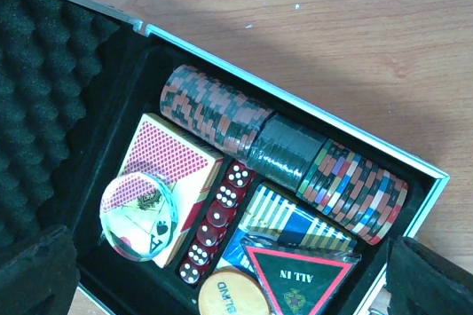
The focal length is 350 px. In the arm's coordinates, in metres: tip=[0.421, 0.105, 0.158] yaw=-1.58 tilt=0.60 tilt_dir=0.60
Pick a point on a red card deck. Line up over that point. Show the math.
Red card deck: pixel (172, 169)
Going straight down, the gripper lands at: (304, 186)
Error right in the image ≈ -0.091 m
Error up in the image ≈ 0.004 m
Image right, in the arm's axes = (cos(yaw), sin(yaw)) = (cos(-1.58), sin(-1.58)) = (-0.009, -1.000)
Image up, in the arm's axes = (-sin(yaw), cos(yaw)) = (1.000, -0.009)
Move = error right × image right + error up × image up = -0.091 × (-0.009, -1.000) + 0.004 × (1.000, -0.009) = (0.005, 0.091) m
New position = tip + move = (0.421, 0.105) + (0.005, 0.091) = (0.426, 0.196) m
Length of the move = √(0.005² + 0.091²) = 0.091 m
Lined up to begin with (within 0.02 m)? 0.091 ≥ 0.02, so no
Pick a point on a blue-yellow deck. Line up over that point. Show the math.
Blue-yellow deck: pixel (287, 223)
Going straight down, the gripper lands at: (304, 186)
Error right in the image ≈ -0.013 m
Error up in the image ≈ -0.025 m
Image right, in the arm's axes = (cos(yaw), sin(yaw)) = (cos(-1.58), sin(-1.58)) = (-0.009, -1.000)
Image up, in the arm's axes = (-sin(yaw), cos(yaw)) = (1.000, -0.009)
Move = error right × image right + error up × image up = -0.013 × (-0.009, -1.000) + (-0.025) × (1.000, -0.009) = (-0.025, 0.013) m
New position = tip + move = (0.421, 0.105) + (-0.025, 0.013) = (0.396, 0.118) m
Length of the move = √((-0.025)² + 0.013²) = 0.028 m
Lined up to begin with (within 0.02 m)? 0.028 ≥ 0.02, so no
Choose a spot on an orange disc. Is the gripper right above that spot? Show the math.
Orange disc: pixel (234, 307)
Going straight down, the gripper lands at: (304, 186)
Error right in the image ≈ -0.045 m
Error up in the image ≈ -0.080 m
Image right, in the arm's axes = (cos(yaw), sin(yaw)) = (cos(-1.58), sin(-1.58)) = (-0.009, -1.000)
Image up, in the arm's axes = (-sin(yaw), cos(yaw)) = (1.000, -0.009)
Move = error right × image right + error up × image up = -0.045 × (-0.009, -1.000) + (-0.080) × (1.000, -0.009) = (-0.080, 0.046) m
New position = tip + move = (0.421, 0.105) + (-0.080, 0.046) = (0.341, 0.151) m
Length of the move = √((-0.080)² + 0.046²) = 0.092 m
Lined up (within 0.02 m)? 0.092 ≥ 0.02, so no
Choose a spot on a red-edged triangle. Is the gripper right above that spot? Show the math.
Red-edged triangle: pixel (301, 280)
Going straight down, the gripper lands at: (304, 186)
Error right in the image ≈ -0.002 m
Error up in the image ≈ -0.055 m
Image right, in the arm's axes = (cos(yaw), sin(yaw)) = (cos(-1.58), sin(-1.58)) = (-0.009, -1.000)
Image up, in the arm's axes = (-sin(yaw), cos(yaw)) = (1.000, -0.009)
Move = error right × image right + error up × image up = -0.002 × (-0.009, -1.000) + (-0.055) × (1.000, -0.009) = (-0.055, 0.002) m
New position = tip + move = (0.421, 0.105) + (-0.055, 0.002) = (0.366, 0.107) m
Length of the move = √((-0.055)² + 0.002²) = 0.055 m
Lined up (within 0.02 m)? 0.055 ≥ 0.02, so no
